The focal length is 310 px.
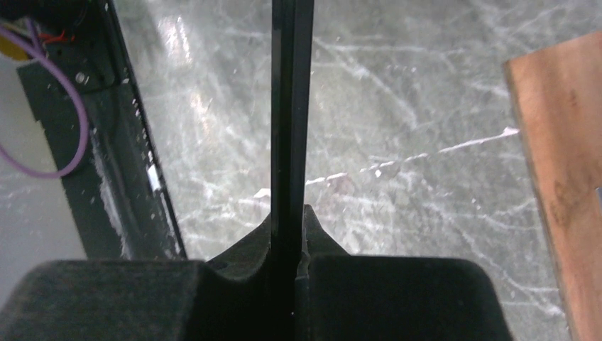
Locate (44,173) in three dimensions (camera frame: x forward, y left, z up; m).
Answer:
(0.373, 0.321, -0.006)

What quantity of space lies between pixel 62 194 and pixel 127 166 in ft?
0.299

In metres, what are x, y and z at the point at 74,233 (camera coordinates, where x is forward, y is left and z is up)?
(0.383, 0.292, -0.081)

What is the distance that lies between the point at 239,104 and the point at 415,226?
0.853ft

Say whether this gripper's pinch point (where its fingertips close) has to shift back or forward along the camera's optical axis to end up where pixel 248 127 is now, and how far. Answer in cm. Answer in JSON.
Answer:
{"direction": "forward", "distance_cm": 22.0}

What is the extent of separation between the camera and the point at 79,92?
1.190 feet

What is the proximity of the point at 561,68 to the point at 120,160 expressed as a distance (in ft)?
1.725

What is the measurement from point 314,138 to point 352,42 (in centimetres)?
11.9

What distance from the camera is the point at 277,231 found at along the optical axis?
0.322 feet

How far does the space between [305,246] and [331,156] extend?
28.6cm

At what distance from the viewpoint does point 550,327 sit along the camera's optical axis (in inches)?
15.24

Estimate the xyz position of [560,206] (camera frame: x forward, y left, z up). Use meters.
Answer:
(0.359, -0.300, -0.044)

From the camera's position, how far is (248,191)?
377mm

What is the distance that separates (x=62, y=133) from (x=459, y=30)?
487 millimetres

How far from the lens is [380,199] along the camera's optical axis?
375 millimetres

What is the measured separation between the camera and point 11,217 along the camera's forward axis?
1.258ft

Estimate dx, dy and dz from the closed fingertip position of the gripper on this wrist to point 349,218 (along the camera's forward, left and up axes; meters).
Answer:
(0.229, -0.058, -0.042)

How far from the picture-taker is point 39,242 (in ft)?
1.266

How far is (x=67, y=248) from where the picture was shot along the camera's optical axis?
1.265 ft

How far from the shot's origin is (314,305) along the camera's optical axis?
31mm

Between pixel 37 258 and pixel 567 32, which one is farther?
pixel 37 258

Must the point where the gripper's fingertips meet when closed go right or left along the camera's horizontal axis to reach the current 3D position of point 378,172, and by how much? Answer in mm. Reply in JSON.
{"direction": "right", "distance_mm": 92}

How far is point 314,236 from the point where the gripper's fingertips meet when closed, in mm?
53
